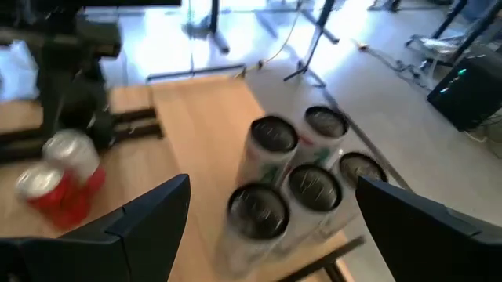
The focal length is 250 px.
Question: Compared to the tall silver printed beverage can at x=271, y=144, does the red can at x=70, y=152 lie to the left or the right in this wrist-camera image?
Answer: left

Question: Versus the red can at x=70, y=152, is the tall silver printed beverage can at x=271, y=144 closer or farther in camera depth?
Answer: closer

